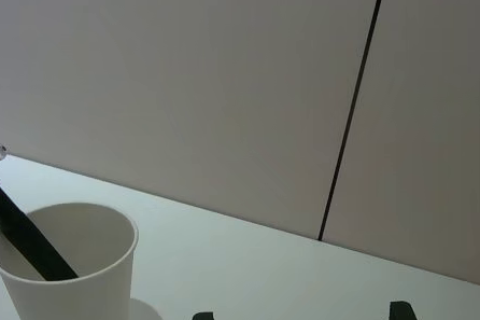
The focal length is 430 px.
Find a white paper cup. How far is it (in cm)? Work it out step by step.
Pixel: (73, 319)
Edge pixels: (19, 314), (133, 257)
Span in the image = sqrt((133 - 19)**2 + (314 - 257)**2) = 127 px
Physical span ~ 7.8 cm
Depth = focal length * physical span / span in the image = 430 * 7.8 / 127 = 26.4 cm
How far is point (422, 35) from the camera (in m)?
0.374
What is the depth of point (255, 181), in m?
0.493
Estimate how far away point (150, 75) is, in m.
0.456
